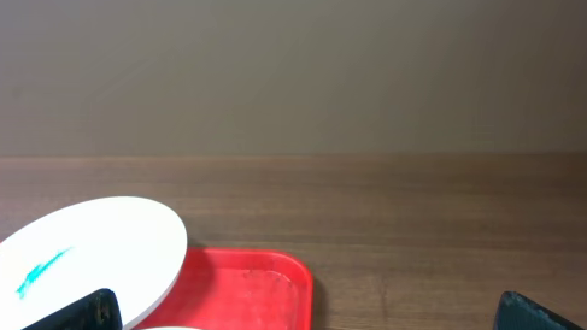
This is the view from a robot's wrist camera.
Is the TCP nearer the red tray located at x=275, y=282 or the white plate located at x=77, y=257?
My pick is the red tray.
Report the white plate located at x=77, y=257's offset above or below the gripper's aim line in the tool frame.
Shift 6.7 inches down.
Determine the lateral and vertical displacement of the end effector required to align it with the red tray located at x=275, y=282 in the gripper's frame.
You'd move 1.2 inches left and 7.1 inches down.
